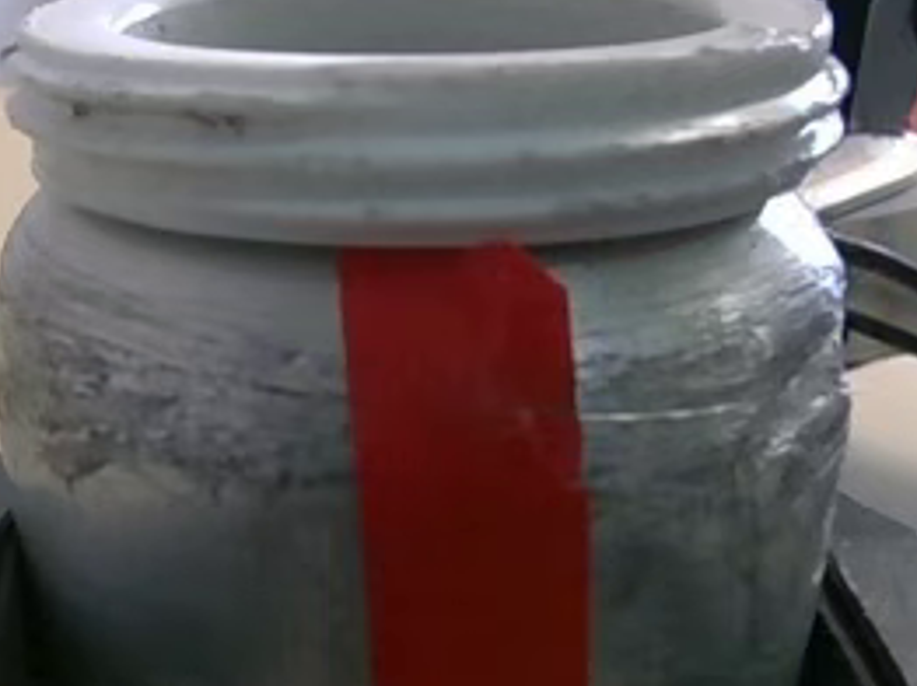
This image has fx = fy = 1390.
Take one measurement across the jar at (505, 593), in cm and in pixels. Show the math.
Actual size ~ 3.9 cm
Edges: (36, 593), (813, 593)
Size in pixels = 813 - 36 = 777 px
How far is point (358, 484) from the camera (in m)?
0.060
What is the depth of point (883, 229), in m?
0.328
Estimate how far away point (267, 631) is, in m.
0.064
